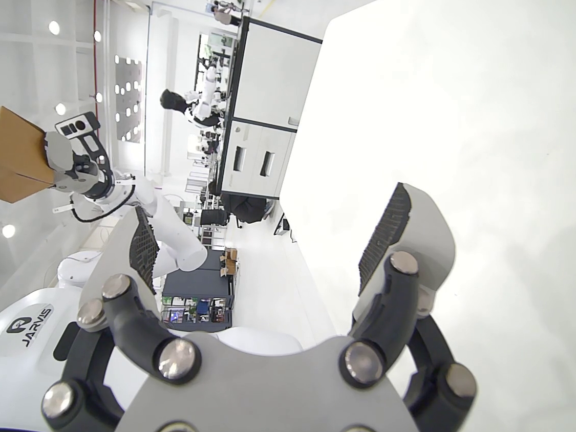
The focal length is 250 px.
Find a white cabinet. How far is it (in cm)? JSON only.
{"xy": [265, 135], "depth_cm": 107.1}
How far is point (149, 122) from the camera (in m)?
6.728
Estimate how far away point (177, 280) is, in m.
4.334
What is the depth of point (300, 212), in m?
0.707
